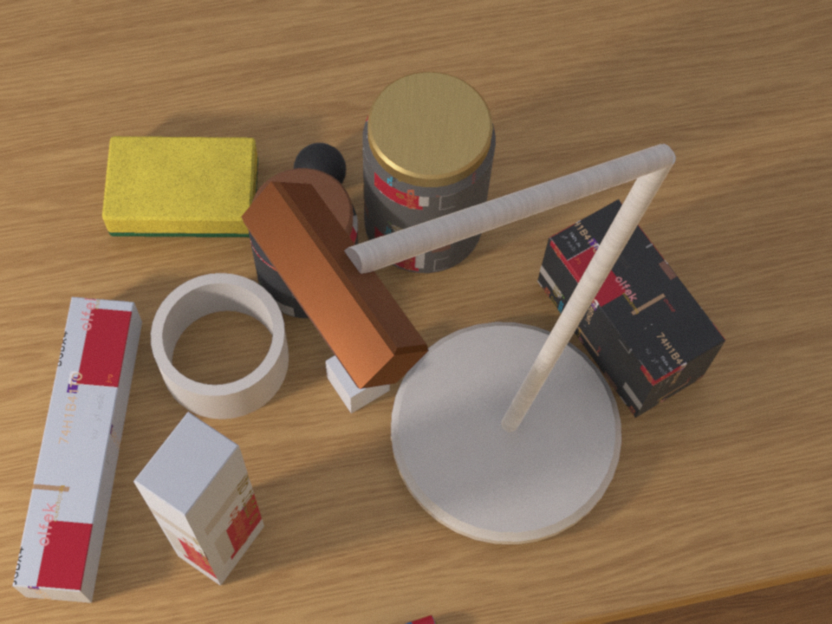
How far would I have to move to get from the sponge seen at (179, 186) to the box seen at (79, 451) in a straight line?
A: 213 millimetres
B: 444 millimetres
A
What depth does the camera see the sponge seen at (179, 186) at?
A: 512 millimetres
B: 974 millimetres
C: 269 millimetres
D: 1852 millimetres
B
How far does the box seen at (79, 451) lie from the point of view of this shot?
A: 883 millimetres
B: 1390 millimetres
A
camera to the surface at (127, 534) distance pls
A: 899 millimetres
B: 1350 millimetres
A
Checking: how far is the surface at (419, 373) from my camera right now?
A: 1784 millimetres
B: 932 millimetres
B
